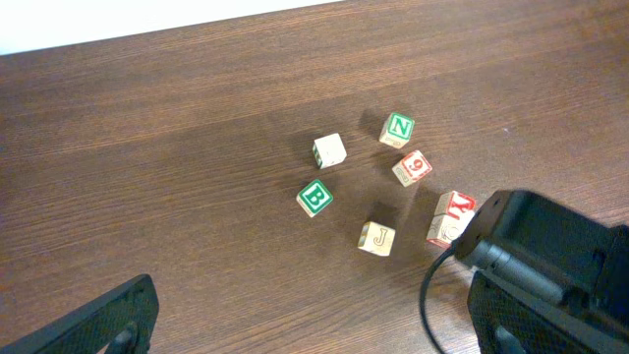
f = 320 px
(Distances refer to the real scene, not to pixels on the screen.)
<question>need distance point 442,123 to point 493,176
Roughly is fine.</question>
<answer>As the crow flies, point 442,123 to point 493,176 is 4 in.</answer>
<question>How far does the camera sit from point 347,312? Roughly is fine.</question>
<answer>Relative to the camera, point 347,312 sits at a depth of 14 in.</answer>
<question>Point 421,202 is how far from the camera? Roughly is fine.</question>
<answer>Measured from the camera, point 421,202 is 16 in away.</answer>
